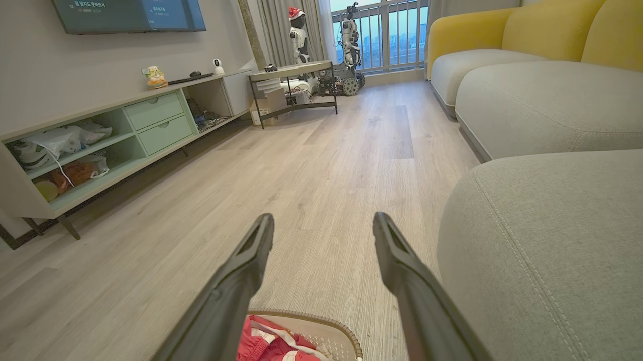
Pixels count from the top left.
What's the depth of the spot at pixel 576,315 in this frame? ~21.0 centimeters.
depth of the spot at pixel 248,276 ~9.0 centimeters.
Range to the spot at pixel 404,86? ~302.5 centimeters.
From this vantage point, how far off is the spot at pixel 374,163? ~134.6 centimeters.
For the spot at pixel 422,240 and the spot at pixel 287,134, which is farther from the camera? The spot at pixel 287,134.
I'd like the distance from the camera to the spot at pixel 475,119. ~115.1 centimeters.
